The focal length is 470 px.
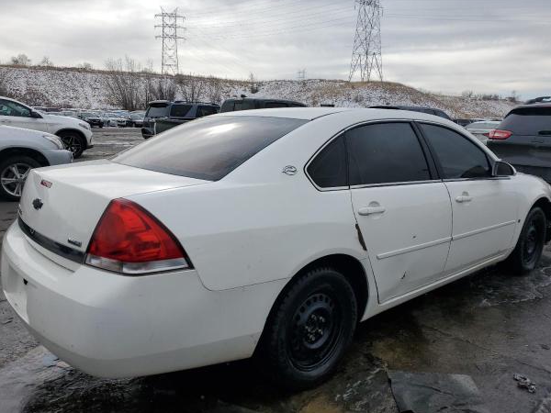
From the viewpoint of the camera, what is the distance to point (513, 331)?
3411mm

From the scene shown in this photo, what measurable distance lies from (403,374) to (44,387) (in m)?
2.05

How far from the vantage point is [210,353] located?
2.14 m

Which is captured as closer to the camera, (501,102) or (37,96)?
(37,96)

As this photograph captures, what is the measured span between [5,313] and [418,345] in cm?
299

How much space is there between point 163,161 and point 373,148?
1.32 meters

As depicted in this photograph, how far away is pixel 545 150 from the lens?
21.6ft

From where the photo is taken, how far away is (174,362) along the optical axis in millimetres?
2055

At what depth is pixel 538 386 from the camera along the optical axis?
106 inches

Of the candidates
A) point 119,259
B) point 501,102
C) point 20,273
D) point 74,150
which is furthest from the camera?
point 501,102

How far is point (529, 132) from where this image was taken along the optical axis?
6794 mm

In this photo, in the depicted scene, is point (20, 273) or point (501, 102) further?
point (501, 102)

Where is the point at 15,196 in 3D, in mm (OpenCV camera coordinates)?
(-4160, -154, 7523)

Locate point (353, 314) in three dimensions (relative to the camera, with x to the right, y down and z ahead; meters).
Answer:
(0.45, 0.63, 2.73)

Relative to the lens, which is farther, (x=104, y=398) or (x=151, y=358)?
(x=104, y=398)

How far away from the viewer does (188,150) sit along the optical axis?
110 inches

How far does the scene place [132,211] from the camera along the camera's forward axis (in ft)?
6.54

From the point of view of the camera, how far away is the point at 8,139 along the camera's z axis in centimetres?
726

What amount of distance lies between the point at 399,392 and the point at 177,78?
7327cm

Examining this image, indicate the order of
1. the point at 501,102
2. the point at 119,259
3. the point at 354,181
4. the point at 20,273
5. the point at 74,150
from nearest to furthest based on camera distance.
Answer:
the point at 119,259
the point at 20,273
the point at 354,181
the point at 74,150
the point at 501,102

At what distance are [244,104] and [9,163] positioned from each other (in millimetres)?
7872

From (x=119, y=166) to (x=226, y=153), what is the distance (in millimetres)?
699

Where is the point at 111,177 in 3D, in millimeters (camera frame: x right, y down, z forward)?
(-847, -150, 2430)
